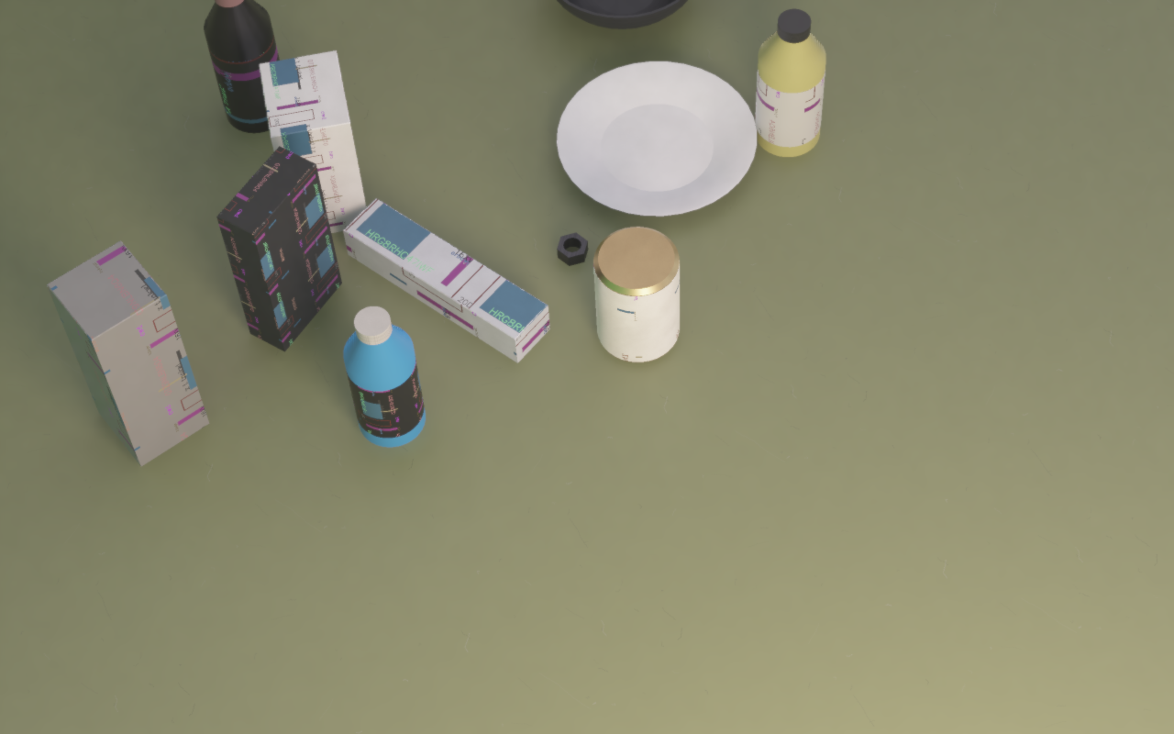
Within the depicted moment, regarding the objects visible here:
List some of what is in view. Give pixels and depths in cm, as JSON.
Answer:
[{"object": "box", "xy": [316, 127], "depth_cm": 191.6}, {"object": "plate", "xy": [657, 139], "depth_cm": 208.5}]

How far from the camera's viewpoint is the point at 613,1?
7.171 feet

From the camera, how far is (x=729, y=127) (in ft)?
6.823

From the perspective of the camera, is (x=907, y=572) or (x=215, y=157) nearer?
(x=907, y=572)

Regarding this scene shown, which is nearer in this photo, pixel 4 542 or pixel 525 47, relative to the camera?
pixel 4 542

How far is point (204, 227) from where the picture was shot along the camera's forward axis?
204.9cm

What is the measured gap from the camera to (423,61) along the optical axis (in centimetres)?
215.6

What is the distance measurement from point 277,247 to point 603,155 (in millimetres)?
364

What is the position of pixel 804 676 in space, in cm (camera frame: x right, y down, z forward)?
(17.7, 25.1, 177.1)

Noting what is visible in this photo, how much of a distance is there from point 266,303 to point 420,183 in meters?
0.234

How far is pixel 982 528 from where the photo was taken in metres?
1.841

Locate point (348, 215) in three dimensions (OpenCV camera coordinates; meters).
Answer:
(-0.221, -0.141, 2.023)

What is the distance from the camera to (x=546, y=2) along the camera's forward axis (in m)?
2.194

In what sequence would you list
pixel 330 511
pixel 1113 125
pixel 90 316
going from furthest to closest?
pixel 1113 125, pixel 330 511, pixel 90 316

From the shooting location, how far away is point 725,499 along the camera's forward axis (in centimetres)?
186.6

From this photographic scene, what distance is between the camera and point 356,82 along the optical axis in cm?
214.3

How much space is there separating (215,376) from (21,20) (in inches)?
19.61

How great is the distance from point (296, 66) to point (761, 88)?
0.426 metres
